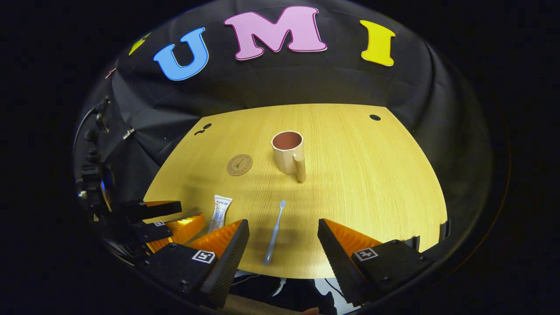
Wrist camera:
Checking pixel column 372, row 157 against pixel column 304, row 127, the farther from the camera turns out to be pixel column 304, row 127.
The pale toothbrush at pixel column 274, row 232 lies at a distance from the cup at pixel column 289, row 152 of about 20.0 centimeters.
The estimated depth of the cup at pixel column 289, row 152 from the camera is 30.5 centimeters.
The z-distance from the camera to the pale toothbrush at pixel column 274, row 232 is 26.7 centimeters.
